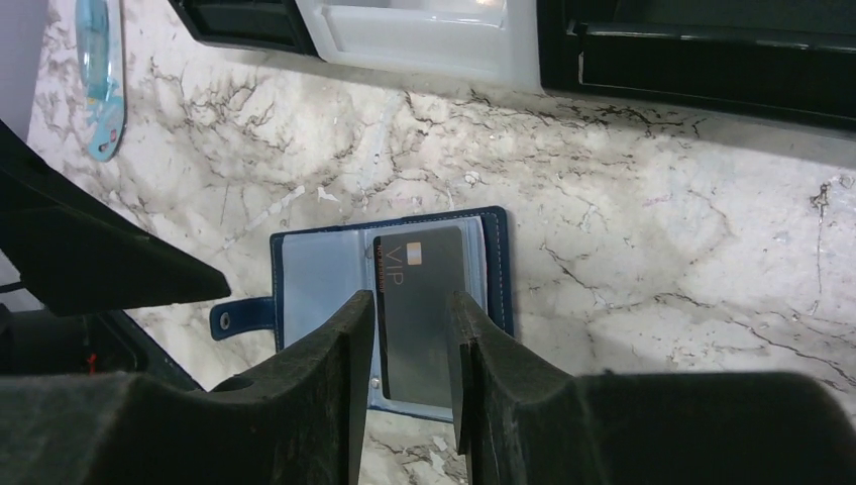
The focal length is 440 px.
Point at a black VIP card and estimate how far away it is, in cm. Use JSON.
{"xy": [420, 273], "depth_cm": 21.7}
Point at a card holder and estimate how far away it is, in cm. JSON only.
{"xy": [322, 258], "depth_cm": 25.2}
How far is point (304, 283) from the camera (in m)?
0.259
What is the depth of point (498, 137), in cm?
20.8
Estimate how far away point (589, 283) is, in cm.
18.6
